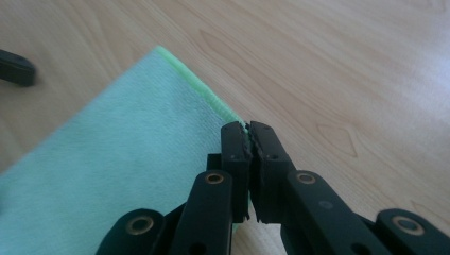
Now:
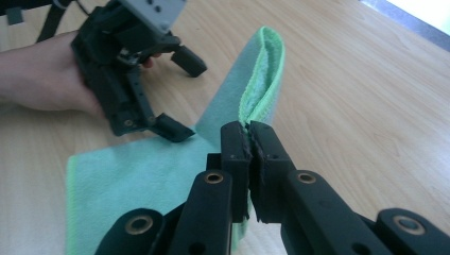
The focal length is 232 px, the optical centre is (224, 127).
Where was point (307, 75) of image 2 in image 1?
[210, 45]
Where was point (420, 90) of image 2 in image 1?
[382, 35]
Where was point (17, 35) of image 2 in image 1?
out of view
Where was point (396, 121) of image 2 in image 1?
[349, 94]
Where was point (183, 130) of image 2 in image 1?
moved
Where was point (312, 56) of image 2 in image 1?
[219, 12]
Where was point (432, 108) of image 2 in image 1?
[401, 61]
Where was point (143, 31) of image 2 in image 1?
moved
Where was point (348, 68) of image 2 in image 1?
[274, 20]
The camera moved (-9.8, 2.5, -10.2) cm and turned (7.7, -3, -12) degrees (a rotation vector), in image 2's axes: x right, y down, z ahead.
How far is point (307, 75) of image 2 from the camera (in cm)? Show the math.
In image 1: (210, 45)
Lens distortion: small
Without the rotation = (210, 45) rotated by (-7.7, 3, 12) degrees = (236, 79)
Disparity in x = 236 - 307 = -71 px
Pixels from centre = 236 - 224 = 12 px
Depth = (focal length * move right - pixels from centre * move ahead) / disparity = (232 * (-9.8) - 12 * (-10.2)) / (-71) = (-2273.6 - (-122.4)) / (-71) = -2151.2 / (-71) = 30.3 cm
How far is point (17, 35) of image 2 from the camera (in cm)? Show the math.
In image 1: out of view, so can't triangulate
Depth ~ 33.2 cm
